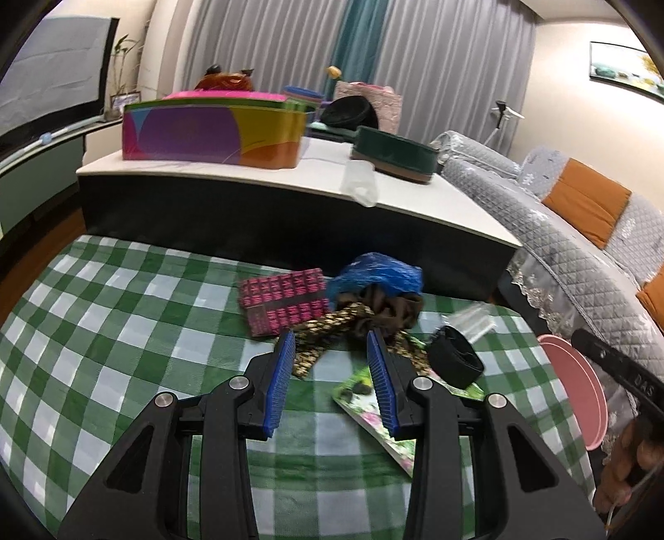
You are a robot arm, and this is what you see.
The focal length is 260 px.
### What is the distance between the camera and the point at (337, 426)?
About 6.1in from the camera.

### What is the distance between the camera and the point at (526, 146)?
About 59.9in from the camera.

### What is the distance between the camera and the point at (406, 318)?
About 8.2in from the camera.

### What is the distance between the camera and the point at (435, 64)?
About 56.5in from the camera.

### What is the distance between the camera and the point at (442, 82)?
About 60.1in from the camera.

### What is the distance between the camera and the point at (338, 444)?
About 5.7in from the camera.

